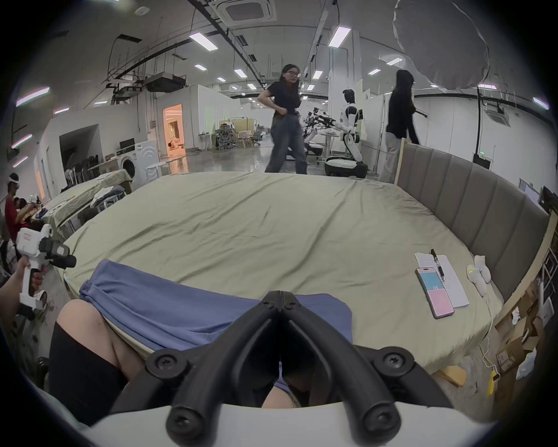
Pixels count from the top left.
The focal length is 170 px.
[request] Which object lies further away from the lens, the surface at (155, 246) or the surface at (259, 139)?
[reply] the surface at (259, 139)
[request] Find the distance between the surface at (155, 246) and the surface at (147, 179).
[reply] around 2.59 m
[request] How far away does the surface at (195, 244) sit from the point where this was shot?
[reply] around 0.44 m
[request] What's the length of the vector from the surface at (195, 244) to the surface at (254, 147)?
[reply] around 7.15 m
[request] camera to the surface at (357, 136) distance pls
[reply] around 2.28 m
[request] Quick one: the surface at (147, 179) or the surface at (254, 147), which is farther out from the camera?
[reply] the surface at (254, 147)
[request] Depth reading at the surface at (301, 187)?
[reply] around 0.87 m
